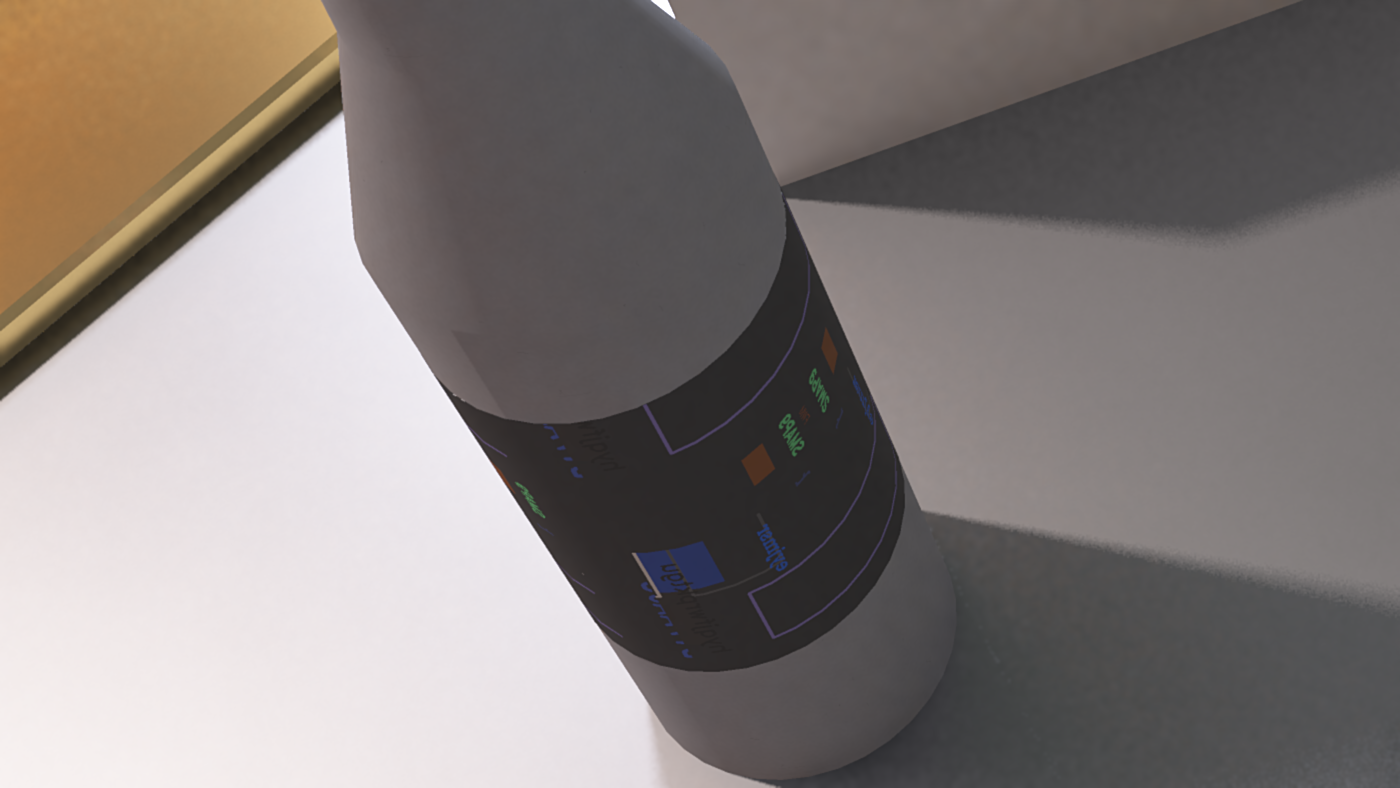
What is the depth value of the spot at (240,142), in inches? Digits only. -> 24
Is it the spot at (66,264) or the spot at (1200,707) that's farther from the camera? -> spot at (66,264)
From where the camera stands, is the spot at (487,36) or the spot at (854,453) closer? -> spot at (487,36)
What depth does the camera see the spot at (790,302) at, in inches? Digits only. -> 16
